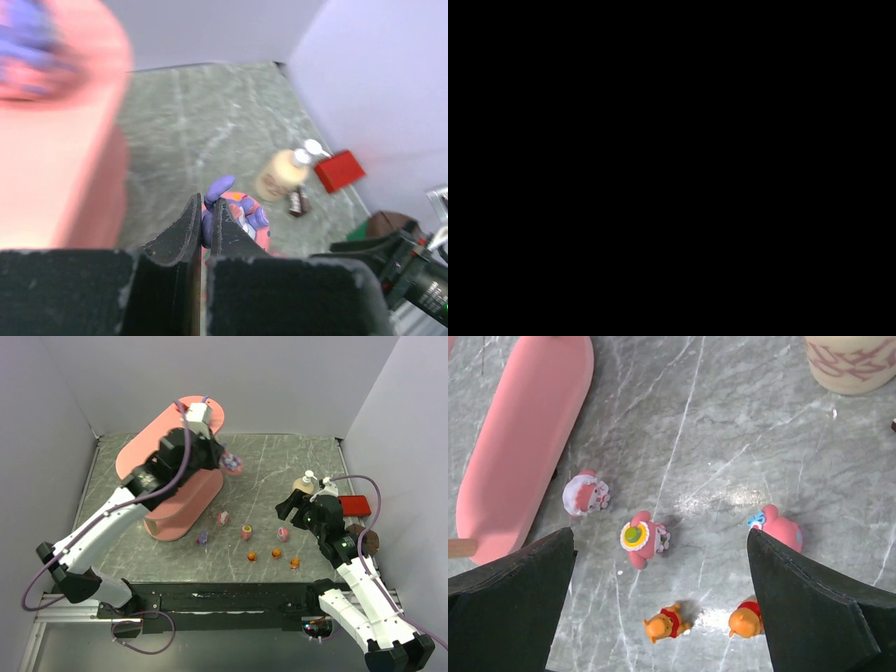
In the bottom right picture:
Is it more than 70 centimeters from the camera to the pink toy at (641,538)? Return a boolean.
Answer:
False
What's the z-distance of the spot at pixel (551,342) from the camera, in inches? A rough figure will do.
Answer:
18 inches
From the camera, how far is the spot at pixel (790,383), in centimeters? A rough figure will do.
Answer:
31 centimeters
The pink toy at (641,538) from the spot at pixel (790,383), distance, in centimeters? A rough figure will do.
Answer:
21 centimeters
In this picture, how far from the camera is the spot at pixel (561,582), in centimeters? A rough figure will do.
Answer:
13 centimeters
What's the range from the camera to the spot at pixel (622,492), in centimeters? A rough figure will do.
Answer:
41 centimeters
